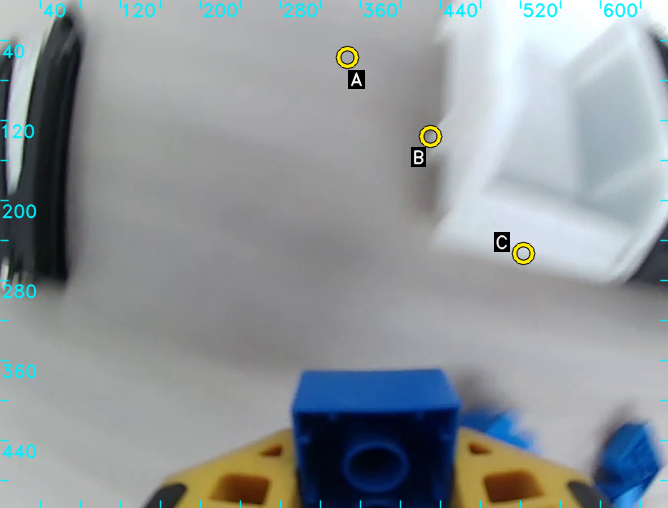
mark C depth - 18 cm.
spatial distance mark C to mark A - 14 cm.
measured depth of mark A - 22 cm.
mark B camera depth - 22 cm.
